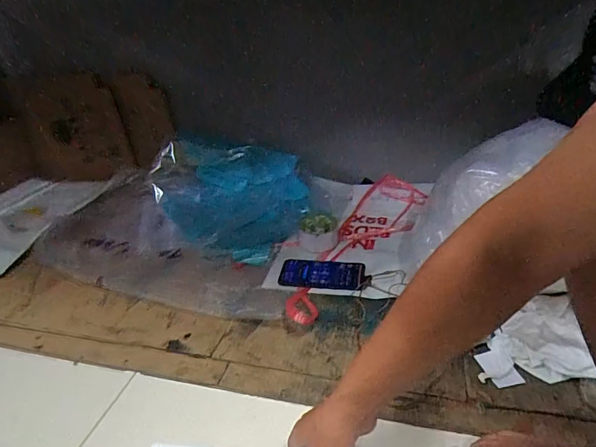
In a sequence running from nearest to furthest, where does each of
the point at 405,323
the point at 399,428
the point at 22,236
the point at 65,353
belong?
the point at 405,323, the point at 399,428, the point at 65,353, the point at 22,236

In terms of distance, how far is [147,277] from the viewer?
0.84m

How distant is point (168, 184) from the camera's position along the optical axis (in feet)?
3.63

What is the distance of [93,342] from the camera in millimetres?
707

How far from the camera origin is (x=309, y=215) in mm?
993

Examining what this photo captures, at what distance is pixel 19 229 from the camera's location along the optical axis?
97.4 centimetres

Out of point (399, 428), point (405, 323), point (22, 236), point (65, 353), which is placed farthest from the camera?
point (22, 236)

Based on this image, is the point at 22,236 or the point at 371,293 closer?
the point at 371,293

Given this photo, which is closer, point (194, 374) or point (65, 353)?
point (194, 374)

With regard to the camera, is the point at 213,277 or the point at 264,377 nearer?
the point at 264,377

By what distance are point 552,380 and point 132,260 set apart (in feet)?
2.52

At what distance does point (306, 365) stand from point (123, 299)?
1.230 feet

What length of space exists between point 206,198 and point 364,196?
405mm

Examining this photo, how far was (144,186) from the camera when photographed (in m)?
1.10

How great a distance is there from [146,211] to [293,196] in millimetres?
405

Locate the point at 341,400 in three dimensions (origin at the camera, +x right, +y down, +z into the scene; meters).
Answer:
(0.041, 0.167, 0.394)

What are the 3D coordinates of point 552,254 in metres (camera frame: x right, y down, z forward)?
(0.180, 0.022, 0.296)

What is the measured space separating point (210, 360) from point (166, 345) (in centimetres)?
9.1

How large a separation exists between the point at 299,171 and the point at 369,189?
182mm

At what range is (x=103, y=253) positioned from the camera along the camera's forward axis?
0.91 metres

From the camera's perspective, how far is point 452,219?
0.64 meters

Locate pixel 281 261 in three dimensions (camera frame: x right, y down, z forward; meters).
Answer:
(-0.034, 0.077, 0.845)

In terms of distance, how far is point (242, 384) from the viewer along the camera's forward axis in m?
0.61
